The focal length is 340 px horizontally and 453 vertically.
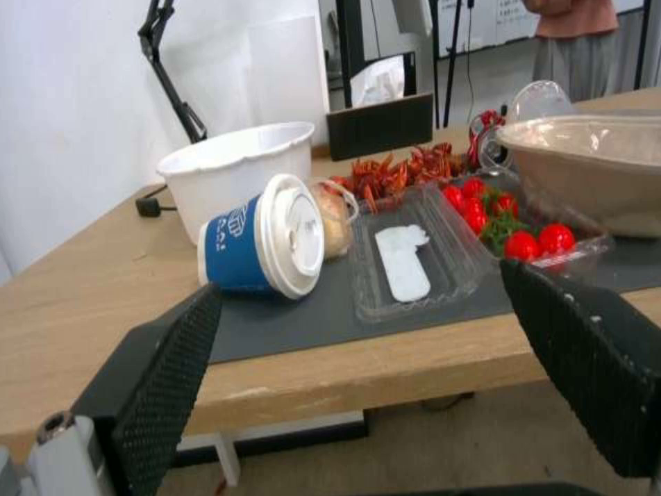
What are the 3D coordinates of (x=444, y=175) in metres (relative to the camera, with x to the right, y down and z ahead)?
(0.155, -0.073, 0.456)

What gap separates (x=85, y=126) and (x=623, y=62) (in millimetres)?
3513

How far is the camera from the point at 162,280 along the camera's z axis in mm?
399

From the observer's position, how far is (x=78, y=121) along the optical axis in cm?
78.1

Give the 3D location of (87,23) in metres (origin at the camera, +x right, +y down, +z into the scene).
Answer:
(-0.522, -0.362, 0.723)

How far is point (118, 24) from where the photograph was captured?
72.5 cm

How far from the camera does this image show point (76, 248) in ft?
1.794

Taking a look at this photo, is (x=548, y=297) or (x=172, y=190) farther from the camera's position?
(x=172, y=190)

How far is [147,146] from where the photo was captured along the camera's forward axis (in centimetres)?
80.3

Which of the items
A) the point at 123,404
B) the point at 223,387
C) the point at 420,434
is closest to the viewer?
the point at 123,404

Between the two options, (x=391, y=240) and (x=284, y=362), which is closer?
(x=284, y=362)

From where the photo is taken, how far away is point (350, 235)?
0.364m

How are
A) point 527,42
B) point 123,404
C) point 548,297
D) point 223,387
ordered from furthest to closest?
point 527,42 > point 223,387 > point 548,297 > point 123,404

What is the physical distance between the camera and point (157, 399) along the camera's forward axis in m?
0.079

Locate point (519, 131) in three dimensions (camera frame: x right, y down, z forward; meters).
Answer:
(0.221, -0.102, 0.392)

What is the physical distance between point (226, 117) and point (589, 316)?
2.651 feet

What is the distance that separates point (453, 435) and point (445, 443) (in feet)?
0.117

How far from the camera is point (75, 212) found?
0.845m

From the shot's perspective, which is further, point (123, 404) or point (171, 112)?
point (171, 112)

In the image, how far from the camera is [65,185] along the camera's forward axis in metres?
0.824

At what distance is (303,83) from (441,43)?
1996mm

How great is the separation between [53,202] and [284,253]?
862 millimetres

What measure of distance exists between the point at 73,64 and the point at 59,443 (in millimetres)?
923
